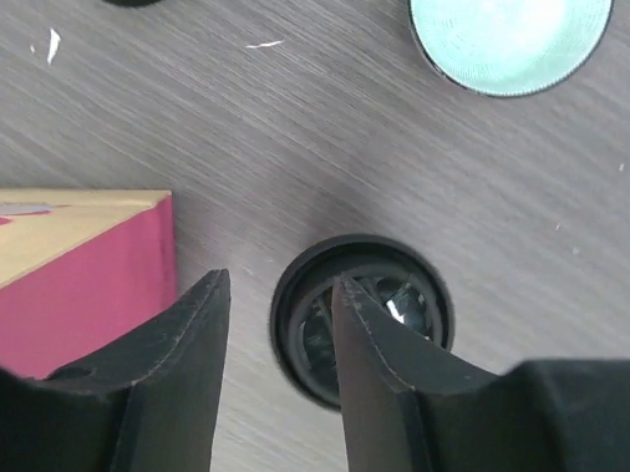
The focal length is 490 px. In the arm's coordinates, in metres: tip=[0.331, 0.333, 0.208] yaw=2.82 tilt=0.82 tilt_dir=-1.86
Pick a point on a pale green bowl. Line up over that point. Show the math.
Pale green bowl: pixel (512, 8)
Spot straight below the gripper: (289, 258)
Offset right in the image ≈ 0.136 m
Offset up in the image ≈ 0.150 m
Image right, in the arm's axes = (cos(yaw), sin(yaw)) = (cos(2.82), sin(2.82)) = (-0.949, 0.316)
Image up, in the arm's axes = (-sin(yaw), cos(yaw)) = (-0.316, -0.949)
Move = offset right * image right + offset up * image up = 0.136 * (-0.949, 0.316) + 0.150 * (-0.316, -0.949) = (-0.176, -0.099) m
Goal = tip + move = (0.331, 0.333) + (-0.176, -0.099) = (0.155, 0.234) m
Distance to move = sqrt((-0.176)^2 + (-0.099)^2) = 0.202 m
Lined up before moving (within 0.02 m)? 0.202 >= 0.02, so no
